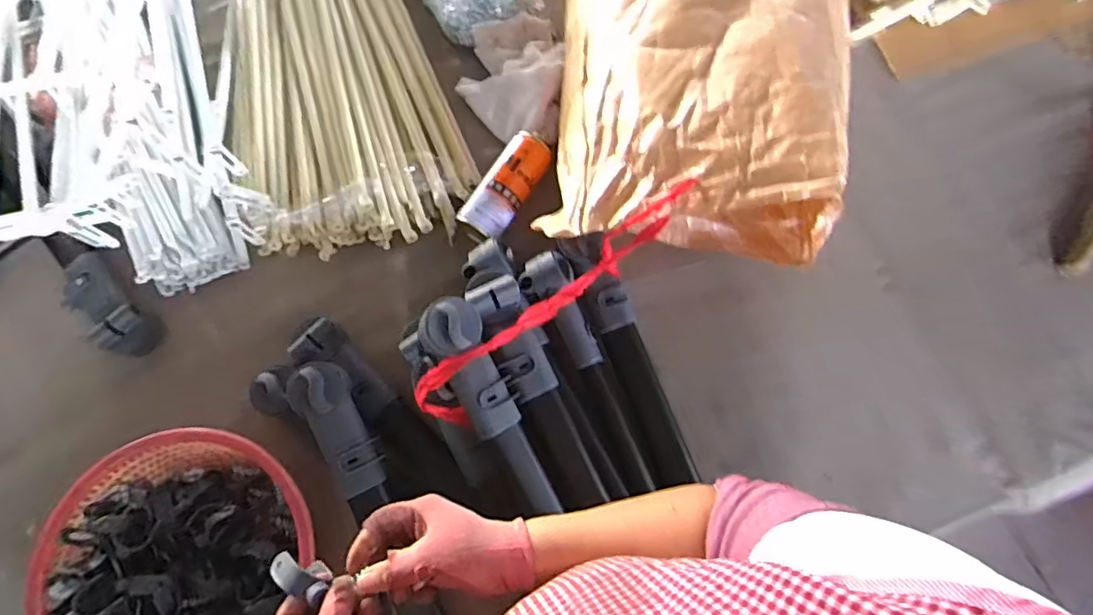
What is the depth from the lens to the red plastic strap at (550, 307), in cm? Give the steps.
Edges: (444, 420), (690, 178)
True span across the view ~ 40.7 cm
Apparent span = sqrt((690 - 444)**2 + (420 - 178)**2) = 345 px
Focal length ~ 560 px
Depth = focal length * true span / apparent span = 560 * 40.7 / 345 = 66.1 cm
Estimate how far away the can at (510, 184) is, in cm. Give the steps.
Edges: (541, 139), (475, 230)
True span across the view ~ 16.0 cm
Apparent span = sqrt((541 - 475)**2 + (230 - 139)**2) = 112 px
Depth = focal length * true span / apparent span = 560 * 16.0 / 112 = 80.0 cm
